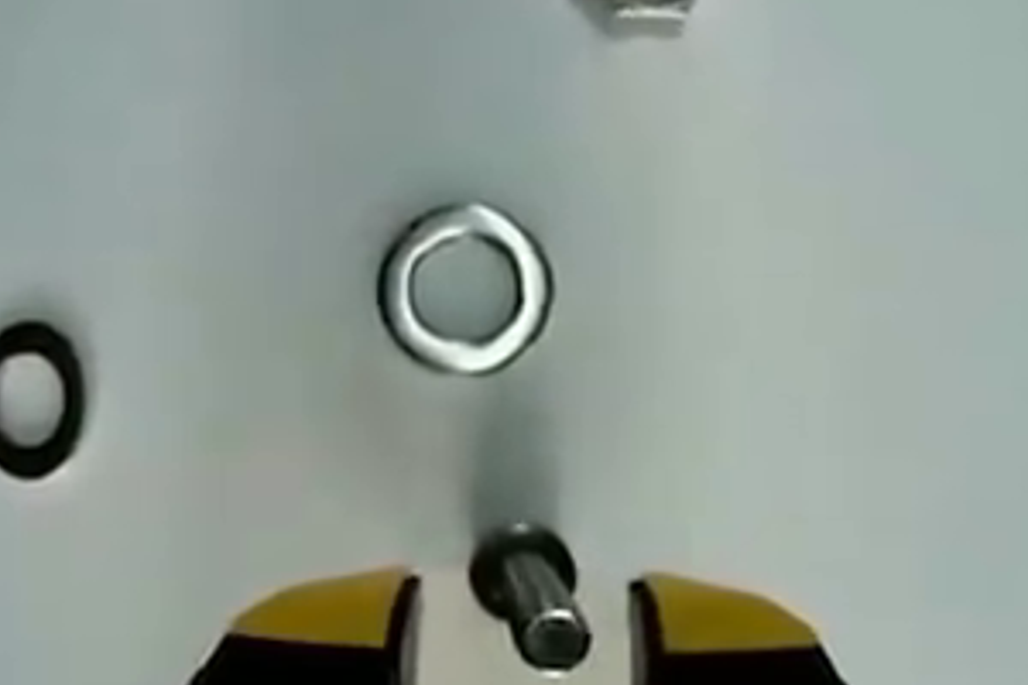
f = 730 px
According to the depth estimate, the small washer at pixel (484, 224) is 6.0 in from the camera.
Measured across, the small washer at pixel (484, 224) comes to 1.4 in.
